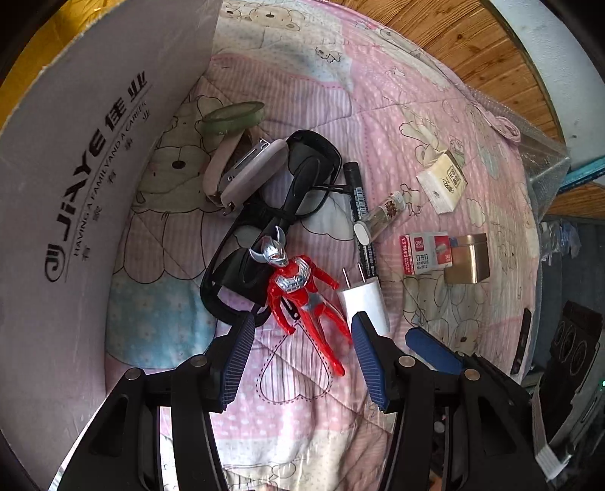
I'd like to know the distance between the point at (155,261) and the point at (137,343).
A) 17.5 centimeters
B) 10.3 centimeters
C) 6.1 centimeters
C)
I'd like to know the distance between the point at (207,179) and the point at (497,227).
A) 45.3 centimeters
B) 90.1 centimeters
A)
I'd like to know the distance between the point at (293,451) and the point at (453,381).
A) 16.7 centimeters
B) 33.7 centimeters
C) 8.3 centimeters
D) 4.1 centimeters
A)
